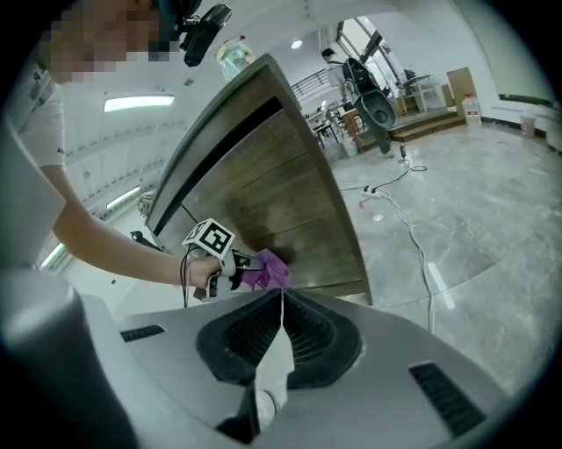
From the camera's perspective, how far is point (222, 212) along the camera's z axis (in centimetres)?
31.8

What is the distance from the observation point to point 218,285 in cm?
23.5

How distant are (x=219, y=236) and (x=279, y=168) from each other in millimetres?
173

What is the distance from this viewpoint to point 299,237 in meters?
0.306

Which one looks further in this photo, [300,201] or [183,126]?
[183,126]

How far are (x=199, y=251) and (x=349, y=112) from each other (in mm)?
2721

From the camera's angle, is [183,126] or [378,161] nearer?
[378,161]

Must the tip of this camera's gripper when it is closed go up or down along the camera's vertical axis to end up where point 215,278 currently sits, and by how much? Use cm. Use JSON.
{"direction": "down", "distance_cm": 5.5}

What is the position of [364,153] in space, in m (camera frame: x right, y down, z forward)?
(1.431, -1.236, 1.909)

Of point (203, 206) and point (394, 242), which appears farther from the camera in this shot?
point (394, 242)

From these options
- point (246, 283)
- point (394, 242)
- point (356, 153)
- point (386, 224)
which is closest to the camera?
point (246, 283)

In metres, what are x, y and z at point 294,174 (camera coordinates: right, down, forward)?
(0.023, -0.089, 0.223)

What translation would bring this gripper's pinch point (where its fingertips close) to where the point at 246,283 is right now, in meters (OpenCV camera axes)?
(-0.083, 0.099, 0.215)

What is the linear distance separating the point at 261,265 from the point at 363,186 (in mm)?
1271

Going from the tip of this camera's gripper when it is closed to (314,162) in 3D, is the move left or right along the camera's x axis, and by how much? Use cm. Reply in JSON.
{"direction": "right", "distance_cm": 6.1}

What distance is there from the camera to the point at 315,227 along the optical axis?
0.278 metres

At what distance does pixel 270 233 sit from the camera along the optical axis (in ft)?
1.048

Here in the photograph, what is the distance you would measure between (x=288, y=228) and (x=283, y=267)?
118 mm

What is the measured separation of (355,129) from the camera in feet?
6.009

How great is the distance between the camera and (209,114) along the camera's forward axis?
18.0 centimetres

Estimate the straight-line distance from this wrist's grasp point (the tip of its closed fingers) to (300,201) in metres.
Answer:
0.180

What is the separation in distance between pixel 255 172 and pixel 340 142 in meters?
2.840

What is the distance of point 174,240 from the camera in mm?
475

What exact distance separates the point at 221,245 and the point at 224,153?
0.593 ft

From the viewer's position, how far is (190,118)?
2.395m

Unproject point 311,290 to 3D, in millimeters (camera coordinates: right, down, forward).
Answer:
(104, 229, 430)

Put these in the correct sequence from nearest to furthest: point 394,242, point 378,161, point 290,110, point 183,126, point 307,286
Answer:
point 290,110 → point 307,286 → point 394,242 → point 378,161 → point 183,126
